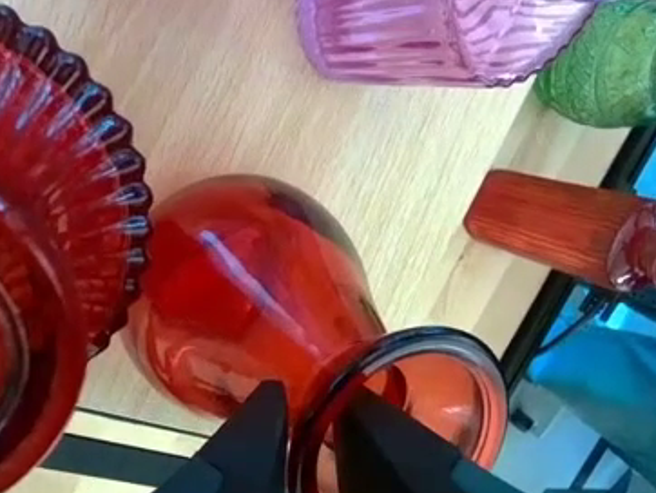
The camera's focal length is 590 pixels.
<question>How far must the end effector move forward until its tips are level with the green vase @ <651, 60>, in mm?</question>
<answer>Roughly 251 mm.</answer>
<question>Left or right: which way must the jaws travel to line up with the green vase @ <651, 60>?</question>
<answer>Right.</answer>
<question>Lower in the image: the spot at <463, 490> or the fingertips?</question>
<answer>The spot at <463, 490>.</answer>
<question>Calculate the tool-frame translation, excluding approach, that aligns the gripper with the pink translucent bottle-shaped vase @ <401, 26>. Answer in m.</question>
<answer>Right by 0.024 m, up by 0.069 m.</answer>
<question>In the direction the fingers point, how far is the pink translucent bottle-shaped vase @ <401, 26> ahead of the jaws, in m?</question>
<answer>Roughly 0.049 m.</answer>
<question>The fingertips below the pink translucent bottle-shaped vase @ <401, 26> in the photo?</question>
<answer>Yes.</answer>
